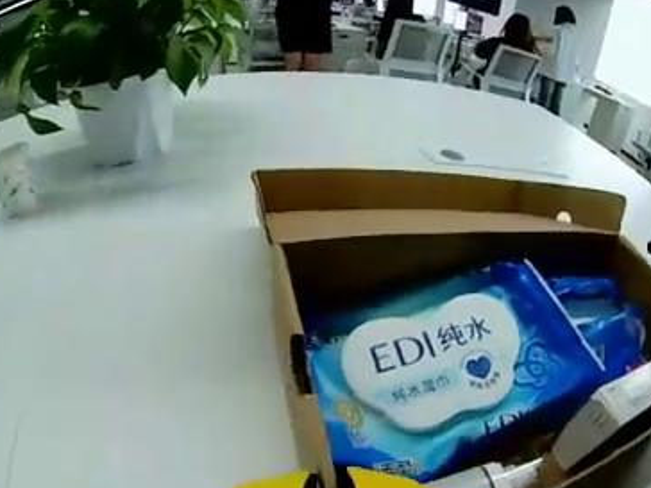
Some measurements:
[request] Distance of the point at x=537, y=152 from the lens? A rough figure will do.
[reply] Roughly 0.67 metres
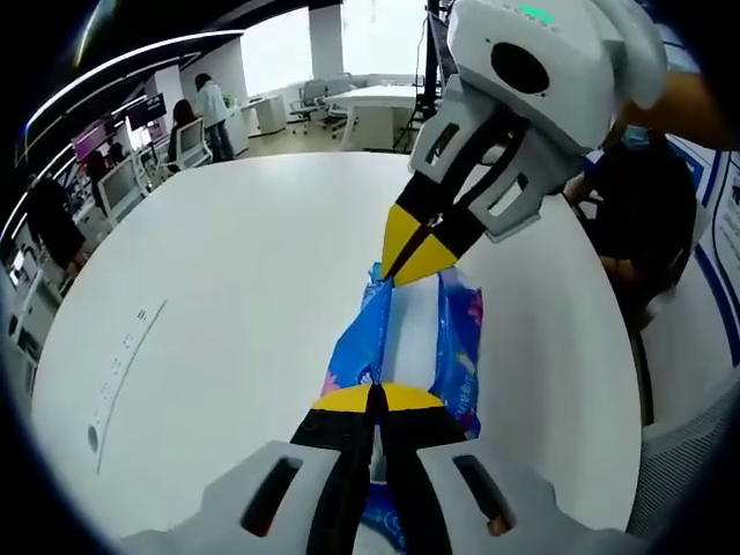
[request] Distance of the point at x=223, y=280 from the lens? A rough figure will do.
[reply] Roughly 0.24 metres
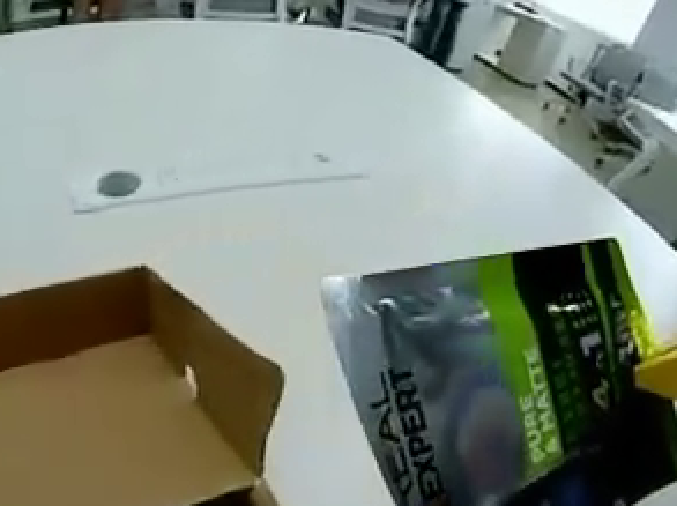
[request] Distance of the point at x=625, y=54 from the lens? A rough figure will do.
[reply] Roughly 3.60 metres
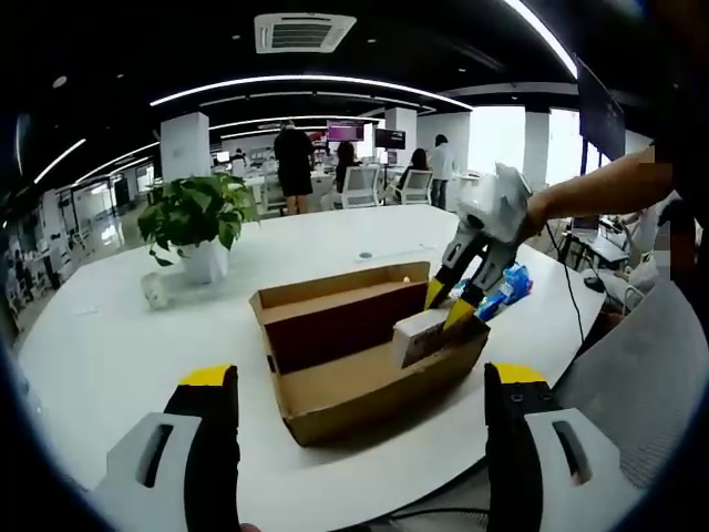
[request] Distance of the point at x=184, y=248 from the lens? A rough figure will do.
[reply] Roughly 0.46 metres
